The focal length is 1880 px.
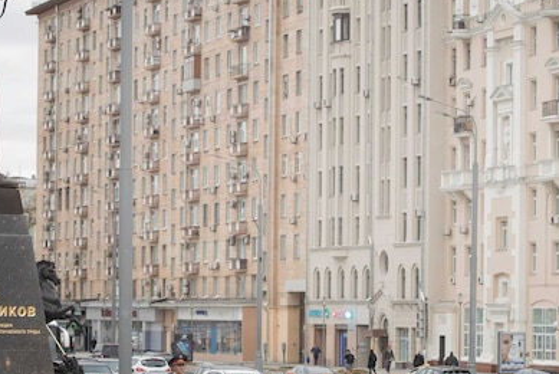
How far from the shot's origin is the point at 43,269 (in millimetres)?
28615

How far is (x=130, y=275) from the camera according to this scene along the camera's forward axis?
112 ft

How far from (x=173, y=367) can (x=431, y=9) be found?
57695mm

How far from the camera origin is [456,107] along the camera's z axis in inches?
3019

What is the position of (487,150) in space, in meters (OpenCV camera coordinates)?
(8.39, -1.47, 75.60)

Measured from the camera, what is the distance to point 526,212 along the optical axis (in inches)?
2857

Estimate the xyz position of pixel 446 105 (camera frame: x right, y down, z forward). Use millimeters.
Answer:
(6775, -3298, 76371)

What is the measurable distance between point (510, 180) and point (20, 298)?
182 ft

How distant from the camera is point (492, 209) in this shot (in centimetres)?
7493

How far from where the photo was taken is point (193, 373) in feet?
201

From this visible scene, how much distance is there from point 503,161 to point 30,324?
5621cm

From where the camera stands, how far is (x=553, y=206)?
71068 millimetres

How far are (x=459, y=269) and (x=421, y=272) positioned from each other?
216cm

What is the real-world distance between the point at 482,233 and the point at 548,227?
5036mm

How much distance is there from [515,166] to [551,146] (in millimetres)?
2340

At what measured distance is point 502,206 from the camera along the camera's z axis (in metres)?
74.2

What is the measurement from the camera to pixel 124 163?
34309 millimetres

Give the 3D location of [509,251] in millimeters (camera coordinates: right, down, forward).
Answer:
(9047, 2518, 73839)
